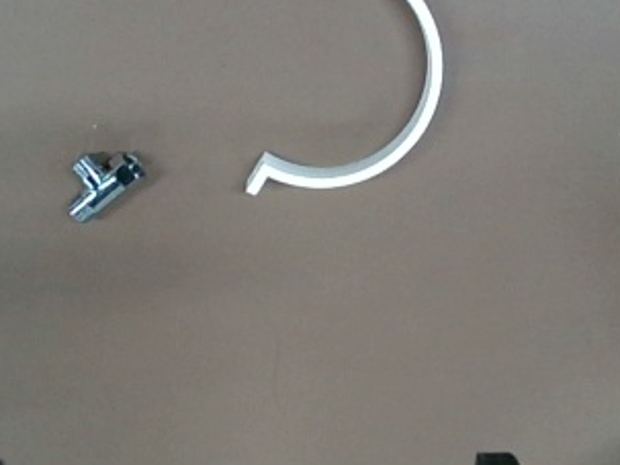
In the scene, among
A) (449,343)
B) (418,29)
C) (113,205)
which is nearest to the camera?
(418,29)

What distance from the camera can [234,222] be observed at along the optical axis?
1.875 ft

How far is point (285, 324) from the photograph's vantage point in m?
0.598

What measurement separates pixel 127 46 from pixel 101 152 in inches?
3.07

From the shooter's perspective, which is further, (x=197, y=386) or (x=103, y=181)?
(x=197, y=386)

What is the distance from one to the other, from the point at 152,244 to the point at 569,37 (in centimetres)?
32.6

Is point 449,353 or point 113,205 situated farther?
point 449,353

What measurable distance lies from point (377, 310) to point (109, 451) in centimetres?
23.9

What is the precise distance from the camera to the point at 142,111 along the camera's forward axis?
1.789 feet

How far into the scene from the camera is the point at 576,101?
0.546m

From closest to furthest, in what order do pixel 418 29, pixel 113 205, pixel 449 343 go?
pixel 418 29 → pixel 113 205 → pixel 449 343

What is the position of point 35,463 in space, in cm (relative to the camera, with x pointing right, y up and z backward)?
(-21.7, -18.2, -63.4)

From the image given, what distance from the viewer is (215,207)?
0.568m

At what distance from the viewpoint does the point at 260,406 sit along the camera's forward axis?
620 millimetres

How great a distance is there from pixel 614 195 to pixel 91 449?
440 millimetres

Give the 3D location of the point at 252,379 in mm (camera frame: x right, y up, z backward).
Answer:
(-44, -111, -612)

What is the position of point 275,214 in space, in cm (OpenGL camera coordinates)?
(-2.5, 1.4, -57.0)

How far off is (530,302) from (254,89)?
25.6 cm

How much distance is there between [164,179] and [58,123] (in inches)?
3.28

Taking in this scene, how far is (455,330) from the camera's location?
1.970 ft

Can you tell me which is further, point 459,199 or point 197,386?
point 197,386

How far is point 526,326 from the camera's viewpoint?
0.600 m

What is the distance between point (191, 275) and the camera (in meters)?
0.585
